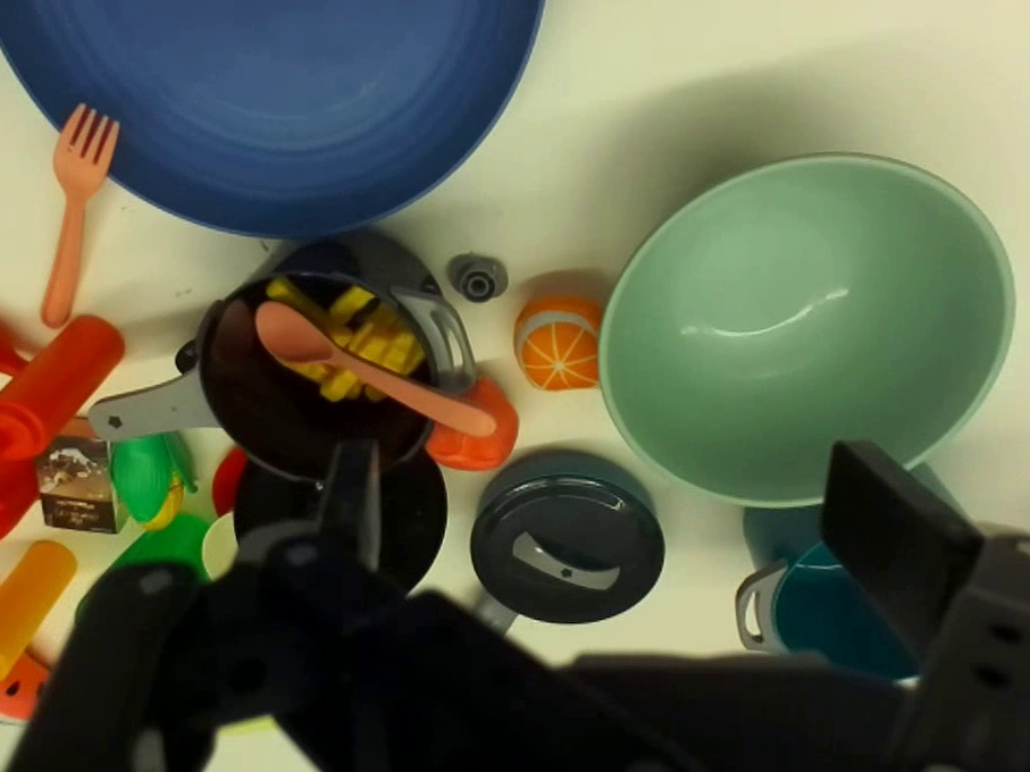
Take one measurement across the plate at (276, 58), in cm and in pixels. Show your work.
Actual size ≈ 22.1 cm
Opposite edges: (31, 97), (511, 97)
Apparent size = 511 − 31 = 480 px
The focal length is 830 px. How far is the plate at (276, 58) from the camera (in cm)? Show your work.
Distance = focal length × actual size ÷ apparent size = 830 × 22.1 ÷ 480 = 38.2 cm
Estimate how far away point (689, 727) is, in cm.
8.6
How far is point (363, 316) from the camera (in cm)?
45.2
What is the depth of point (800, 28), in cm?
37.5
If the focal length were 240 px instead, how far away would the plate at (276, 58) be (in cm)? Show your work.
Distance = focal length × actual size ÷ apparent size = 240 × 22.1 ÷ 480 = 11.1 cm
